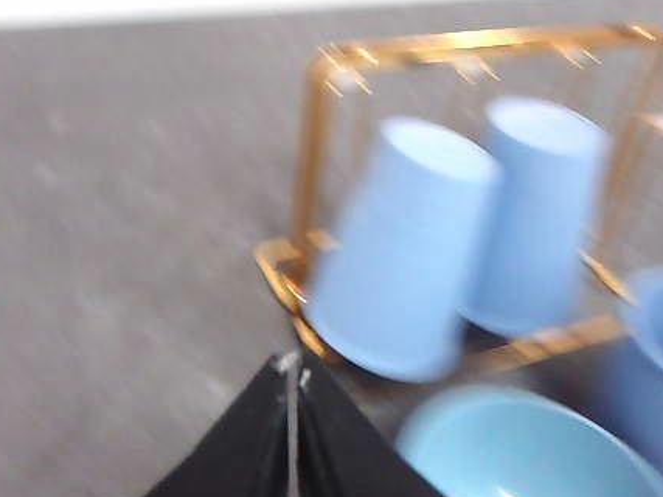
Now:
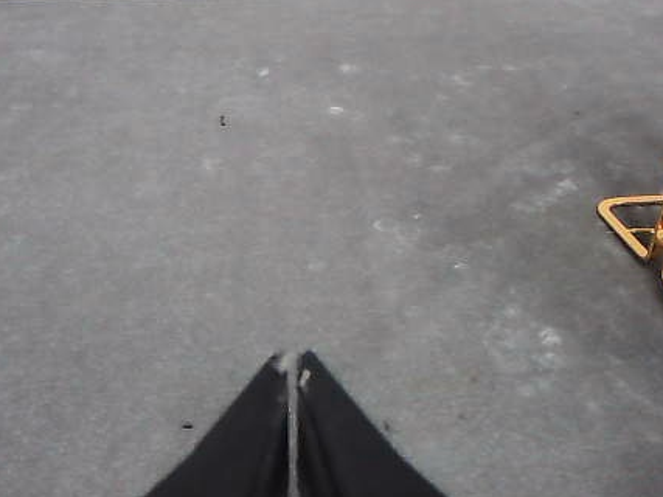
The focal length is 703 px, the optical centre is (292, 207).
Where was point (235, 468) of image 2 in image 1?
on the gripper
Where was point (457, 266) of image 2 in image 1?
[148, 332]
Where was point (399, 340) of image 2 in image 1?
[102, 413]
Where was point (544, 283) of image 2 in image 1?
[215, 338]
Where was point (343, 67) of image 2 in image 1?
[53, 123]
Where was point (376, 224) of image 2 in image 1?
[84, 301]
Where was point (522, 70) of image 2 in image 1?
[212, 117]
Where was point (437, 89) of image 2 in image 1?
[139, 144]
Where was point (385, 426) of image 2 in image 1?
[89, 492]
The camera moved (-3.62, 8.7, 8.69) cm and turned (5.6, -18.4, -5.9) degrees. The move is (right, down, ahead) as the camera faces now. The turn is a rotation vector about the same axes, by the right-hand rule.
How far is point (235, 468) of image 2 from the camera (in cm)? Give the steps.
Match in image 1: it moves with the camera, so can't triangulate
Estimated depth ≈ 8.5 cm
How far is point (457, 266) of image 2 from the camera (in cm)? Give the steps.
Match in image 1: (148, 332)
Lens distortion: small
With the camera's turn undone = (148, 332) rotated by (-5.6, 18.4, 5.9) degrees = (360, 398)
Parallax in y = 398 - 266 = 132 px
Pixels from centre = 398 - 207 = 191 px
Depth = (focal length * move down - pixels from centre * move ahead) / parallax = (703 * 8.7 - 191 * 8.69) / 132 = (6116.1 - 1659.79) / 132 = 4456.31 / 132 = 33.8 cm
